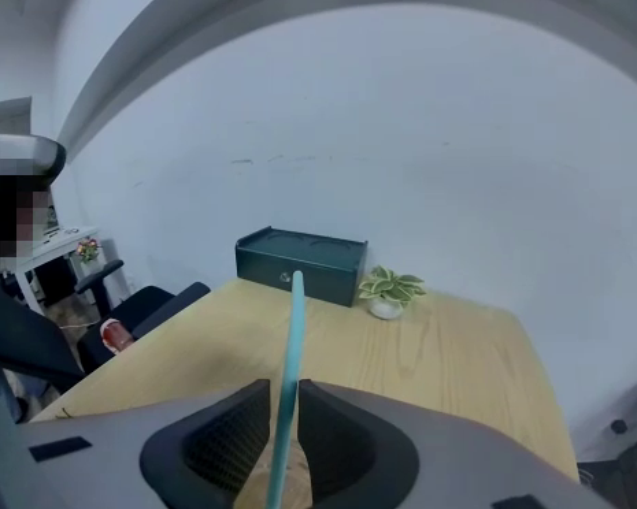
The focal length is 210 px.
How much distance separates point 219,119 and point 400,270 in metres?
0.59

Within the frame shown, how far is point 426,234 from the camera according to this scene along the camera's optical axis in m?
0.40

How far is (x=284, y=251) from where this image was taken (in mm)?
400

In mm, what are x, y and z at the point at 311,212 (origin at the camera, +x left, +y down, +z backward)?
(15, -97, -477)

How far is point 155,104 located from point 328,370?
94.0 centimetres

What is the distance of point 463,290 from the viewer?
0.41 meters

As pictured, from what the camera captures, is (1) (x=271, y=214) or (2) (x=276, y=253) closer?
(2) (x=276, y=253)

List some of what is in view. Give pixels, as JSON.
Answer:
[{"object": "straw", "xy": [291, 366]}]

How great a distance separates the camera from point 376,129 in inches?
14.72

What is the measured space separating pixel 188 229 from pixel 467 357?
821 mm

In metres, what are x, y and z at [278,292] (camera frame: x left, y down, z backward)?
(0.076, 0.072, -0.386)

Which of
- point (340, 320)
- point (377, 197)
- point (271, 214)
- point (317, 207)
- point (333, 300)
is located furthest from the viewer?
point (271, 214)

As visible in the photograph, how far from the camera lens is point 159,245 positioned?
74.8 cm

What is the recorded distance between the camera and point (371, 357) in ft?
0.83

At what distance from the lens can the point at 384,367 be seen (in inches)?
9.46

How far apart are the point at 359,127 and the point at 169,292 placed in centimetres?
101.3

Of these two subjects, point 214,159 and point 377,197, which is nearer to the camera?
point 377,197

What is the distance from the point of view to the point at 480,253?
373mm
